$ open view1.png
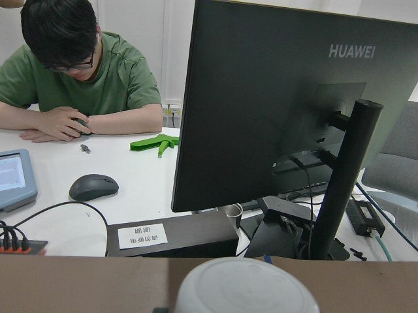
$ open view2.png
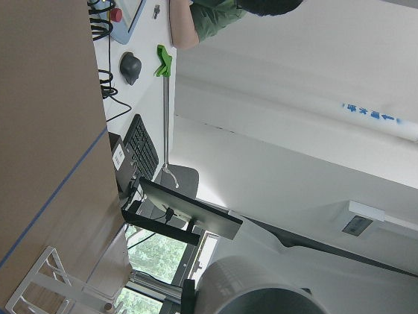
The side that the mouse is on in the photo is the left.
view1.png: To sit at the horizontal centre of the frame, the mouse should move right.
